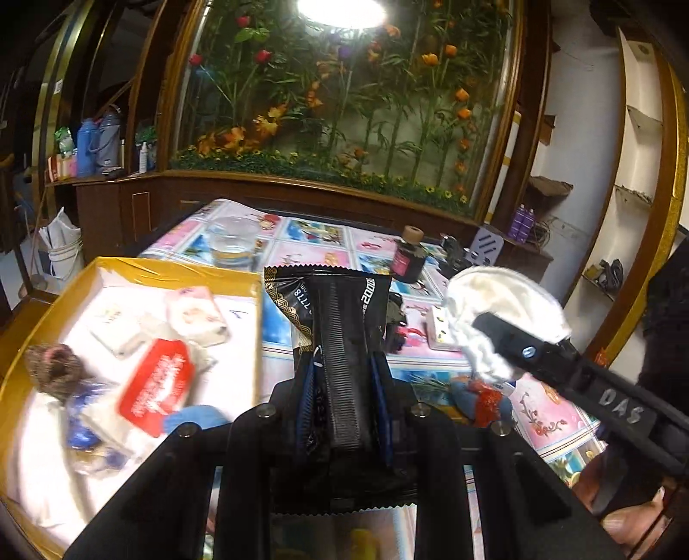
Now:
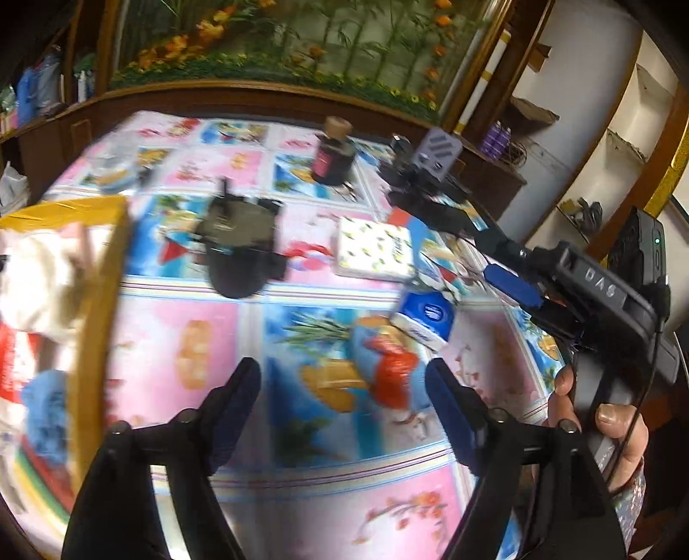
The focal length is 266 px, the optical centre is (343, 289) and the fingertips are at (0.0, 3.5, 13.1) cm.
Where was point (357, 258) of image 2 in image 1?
[447, 335]
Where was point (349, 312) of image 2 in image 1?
[445, 374]
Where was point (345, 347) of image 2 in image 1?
[448, 397]
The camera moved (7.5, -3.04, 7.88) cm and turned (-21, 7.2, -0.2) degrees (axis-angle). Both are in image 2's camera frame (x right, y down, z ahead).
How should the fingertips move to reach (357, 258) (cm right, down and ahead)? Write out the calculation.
In image 1: (447, 335)
Lens distortion: too large to triangulate
Depth by eye ≈ 23.4 cm
Right of the camera = (x - centre x) × depth / focal length = (357 - 343) × 23.4 / 266 = 1.2 cm
Down from the camera = (y - centre y) × depth / focal length = (258 - 289) × 23.4 / 266 = -2.7 cm
From the fingertips = (right, down, depth) - fingertips = (1.2, -2.7, 23.4) - (0.0, 3.5, 13.1) = (1.2, -6.2, 10.3) cm
Between the fingers? no
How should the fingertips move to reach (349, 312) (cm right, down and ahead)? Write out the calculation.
In image 1: (445, 374)
Lens distortion: too large to triangulate
Depth by eye ≈ 22.8 cm
Right of the camera = (x - centre x) × depth / focal length = (349 - 343) × 22.8 / 266 = 0.5 cm
Down from the camera = (y - centre y) × depth / focal length = (312 - 289) × 22.8 / 266 = 2.0 cm
From the fingertips = (right, down, depth) - fingertips = (0.5, 2.0, 22.8) - (0.0, 3.5, 13.1) = (0.5, -1.5, 9.7) cm
Between the fingers? no
